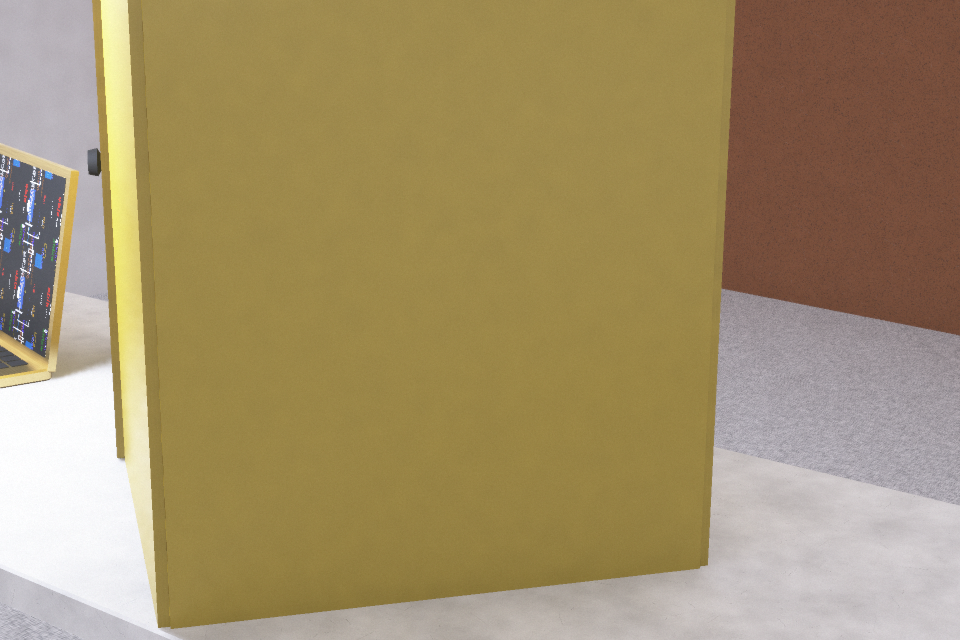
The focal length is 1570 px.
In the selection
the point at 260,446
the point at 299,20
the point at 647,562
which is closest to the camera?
the point at 299,20

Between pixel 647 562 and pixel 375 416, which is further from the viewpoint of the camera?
pixel 647 562

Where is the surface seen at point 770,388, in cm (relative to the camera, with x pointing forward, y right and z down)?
(418.7, 77.6, 18.3)

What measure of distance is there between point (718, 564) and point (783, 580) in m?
0.048

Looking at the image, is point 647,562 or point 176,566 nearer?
point 176,566

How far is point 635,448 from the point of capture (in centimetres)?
104.4

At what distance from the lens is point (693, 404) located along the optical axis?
3.436ft

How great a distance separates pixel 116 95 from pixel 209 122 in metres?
0.174

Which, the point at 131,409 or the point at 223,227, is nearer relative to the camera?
the point at 223,227

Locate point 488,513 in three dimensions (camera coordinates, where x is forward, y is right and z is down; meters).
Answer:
(1.025, 0.006, 0.127)

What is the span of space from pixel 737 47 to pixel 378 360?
4.282 meters

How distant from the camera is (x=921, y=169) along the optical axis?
4710 mm

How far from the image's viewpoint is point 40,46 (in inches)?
189.49

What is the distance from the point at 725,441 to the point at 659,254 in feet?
9.236

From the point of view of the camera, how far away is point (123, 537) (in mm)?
1125

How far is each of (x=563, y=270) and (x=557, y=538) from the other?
0.183 m

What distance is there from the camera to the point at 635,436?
1.041m

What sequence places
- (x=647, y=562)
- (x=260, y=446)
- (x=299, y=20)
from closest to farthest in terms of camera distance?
1. (x=299, y=20)
2. (x=260, y=446)
3. (x=647, y=562)

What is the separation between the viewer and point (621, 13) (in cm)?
96.5

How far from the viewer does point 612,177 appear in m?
0.991

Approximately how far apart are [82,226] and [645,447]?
13.938 feet

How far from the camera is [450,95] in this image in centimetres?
94.8

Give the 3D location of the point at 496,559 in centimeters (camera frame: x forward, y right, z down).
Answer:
(103.5, 1.1, 15.8)
